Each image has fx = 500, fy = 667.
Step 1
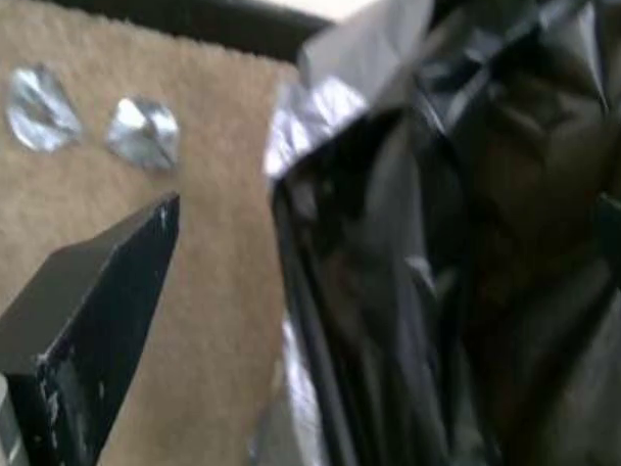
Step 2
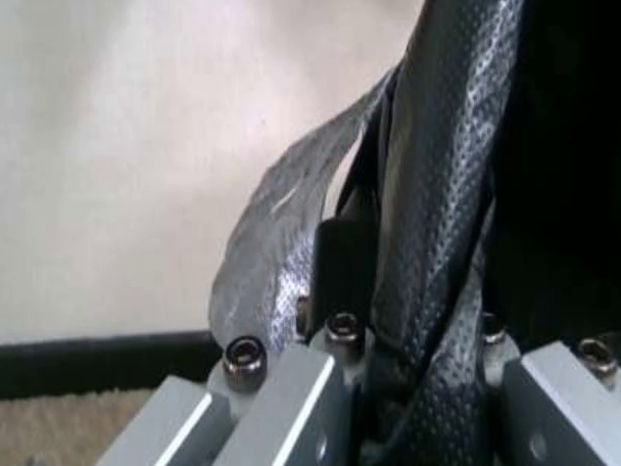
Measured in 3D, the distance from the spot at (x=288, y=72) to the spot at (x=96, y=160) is 16 cm.
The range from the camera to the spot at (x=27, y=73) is 36 cm.
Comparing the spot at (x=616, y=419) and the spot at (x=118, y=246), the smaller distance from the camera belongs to the spot at (x=616, y=419).
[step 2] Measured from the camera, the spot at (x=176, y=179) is 42 cm away.
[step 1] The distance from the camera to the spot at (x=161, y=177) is 44 cm.
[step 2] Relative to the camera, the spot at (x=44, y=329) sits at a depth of 47 cm.
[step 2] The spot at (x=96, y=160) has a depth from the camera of 40 cm.
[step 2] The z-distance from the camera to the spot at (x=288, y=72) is 40 cm.
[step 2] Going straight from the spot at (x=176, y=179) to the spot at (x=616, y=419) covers 39 cm.
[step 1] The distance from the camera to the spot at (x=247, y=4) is 48 cm.
